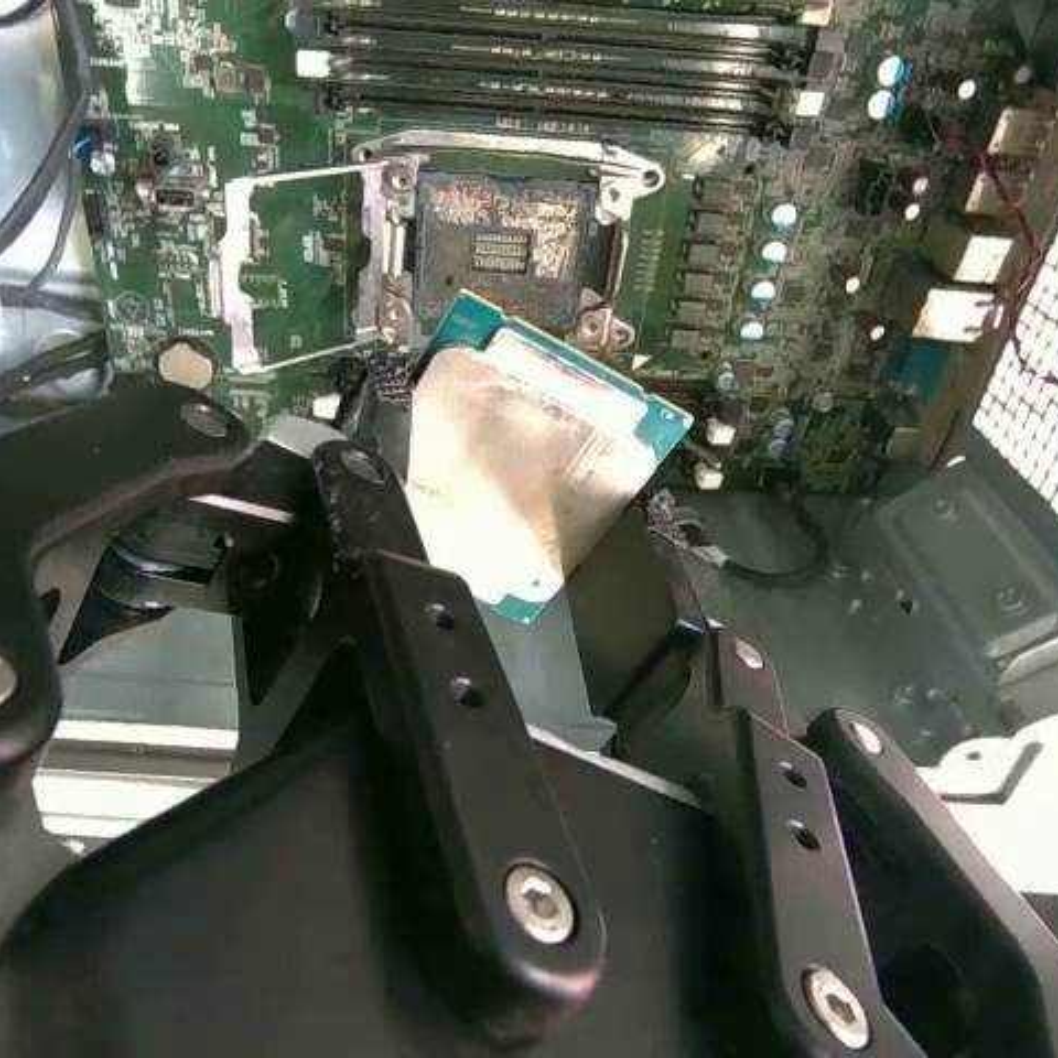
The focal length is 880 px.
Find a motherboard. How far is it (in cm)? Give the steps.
Location: (735, 199)
Opposite edges: (95, 246), (1021, 246)
Span in the image = 1021 − 95 = 926 px
Real span ≈ 30.4 cm
Distance = focal length × real span ÷ span in the image = 880 × 30.4 ÷ 926 = 28.9 cm
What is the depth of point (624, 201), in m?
0.287
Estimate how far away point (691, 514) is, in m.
0.344
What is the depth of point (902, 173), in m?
0.280
